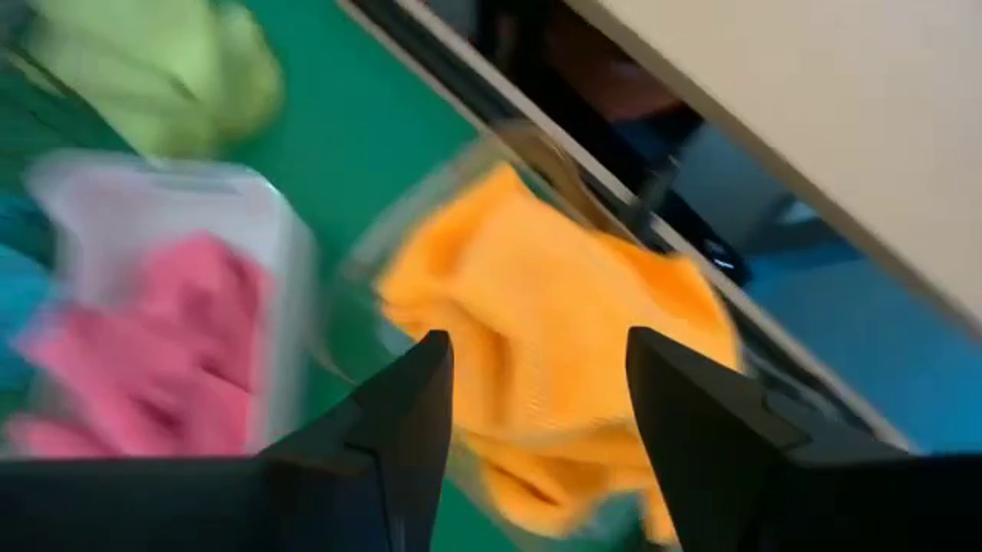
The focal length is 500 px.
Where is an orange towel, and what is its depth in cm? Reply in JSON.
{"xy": [537, 289], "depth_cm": 26.4}
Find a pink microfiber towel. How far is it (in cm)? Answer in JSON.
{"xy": [151, 367], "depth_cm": 28.3}
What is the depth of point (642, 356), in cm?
9.6
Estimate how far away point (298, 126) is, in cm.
36.7
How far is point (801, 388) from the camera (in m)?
0.346
